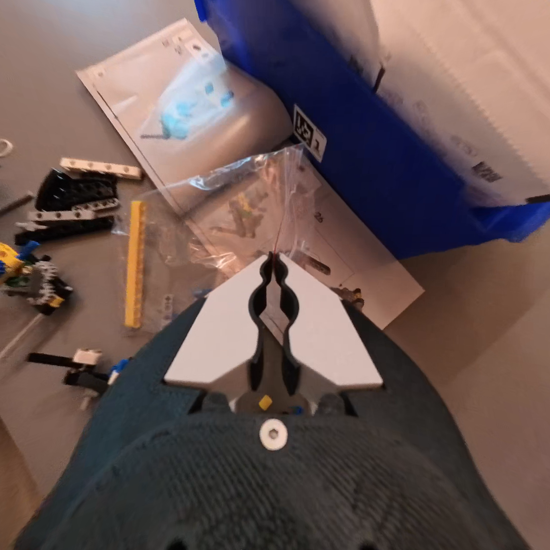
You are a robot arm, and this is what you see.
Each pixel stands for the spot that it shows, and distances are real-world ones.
From pixel column 364, row 149 to pixel column 208, row 6 it is 0.187 metres.
From pixel column 30, row 117 to pixel column 44, row 431 it is 0.280 metres.
From pixel column 55, row 310 to pixel column 6, row 436 it is 0.110 metres.
The camera is separated from pixel column 55, row 310 by 0.192 metres.
Seen from the camera, pixel column 17, row 113 lies further off than pixel column 208, row 6 by about 0.030 metres.
